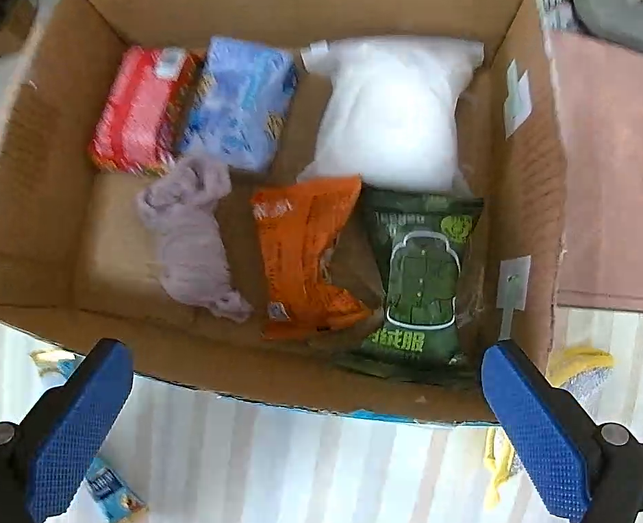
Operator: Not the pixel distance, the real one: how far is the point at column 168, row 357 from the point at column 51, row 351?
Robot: 7.0 in.
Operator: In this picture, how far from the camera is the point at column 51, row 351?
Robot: 12.1 in.
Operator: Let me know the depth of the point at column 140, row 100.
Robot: 10.9 in.
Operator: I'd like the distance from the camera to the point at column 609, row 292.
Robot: 10.6 in.
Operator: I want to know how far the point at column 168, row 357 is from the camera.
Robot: 8.5 in.
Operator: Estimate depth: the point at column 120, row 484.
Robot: 11.3 in.
